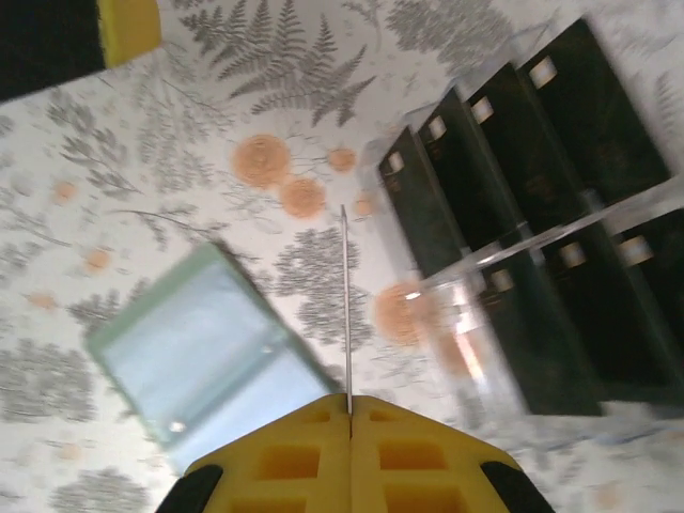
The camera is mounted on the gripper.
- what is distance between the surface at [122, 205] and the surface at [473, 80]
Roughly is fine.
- 27cm
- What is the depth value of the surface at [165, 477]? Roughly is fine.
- 25cm
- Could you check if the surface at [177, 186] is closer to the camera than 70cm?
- yes
